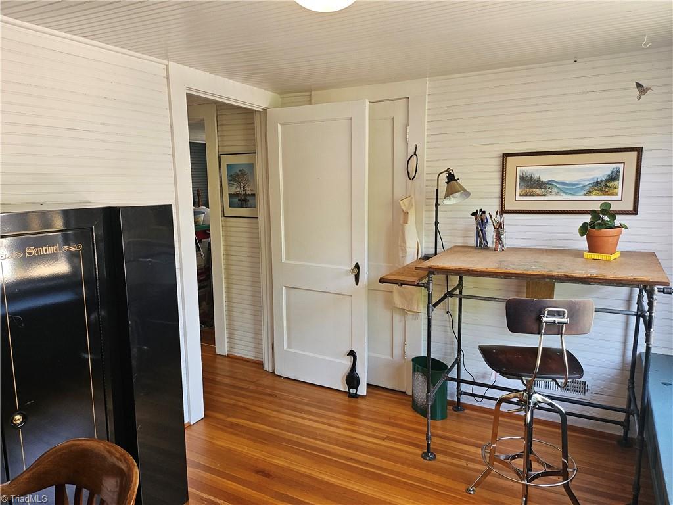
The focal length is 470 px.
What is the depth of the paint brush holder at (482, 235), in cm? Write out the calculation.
Opposite edges: (479, 219), (481, 247)
Physical size ≈ 17.4 cm
Apparent size = √((481 - 479)² + (247 - 219)²) = 28 px
Depth = focal length × physical size / apparent size = 470 × 17.4 / 28 = 292.1 cm
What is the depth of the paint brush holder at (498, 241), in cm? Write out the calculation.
Opposite edges: (499, 229), (499, 251)
Physical size ≈ 12.9 cm
Apparent size = 251 - 229 = 22 px
Depth = focal length × physical size / apparent size = 470 × 12.9 / 22 = 275.6 cm
